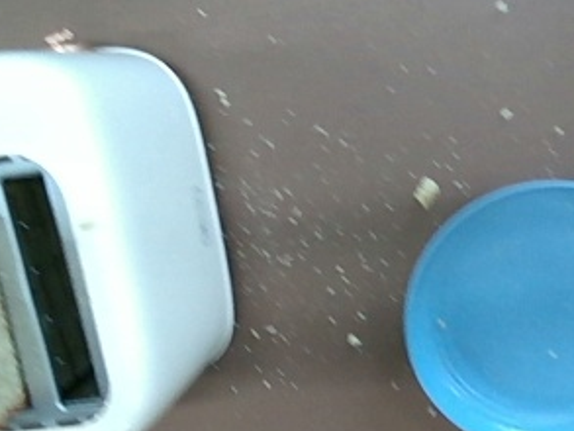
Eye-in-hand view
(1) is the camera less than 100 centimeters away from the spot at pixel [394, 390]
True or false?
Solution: True
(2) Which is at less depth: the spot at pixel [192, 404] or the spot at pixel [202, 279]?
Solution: The spot at pixel [202, 279]
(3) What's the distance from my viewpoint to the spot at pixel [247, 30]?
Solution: About 52.6 centimeters
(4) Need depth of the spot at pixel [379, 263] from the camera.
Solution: About 53.8 centimeters
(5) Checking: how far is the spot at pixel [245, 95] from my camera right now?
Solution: About 53.5 centimeters
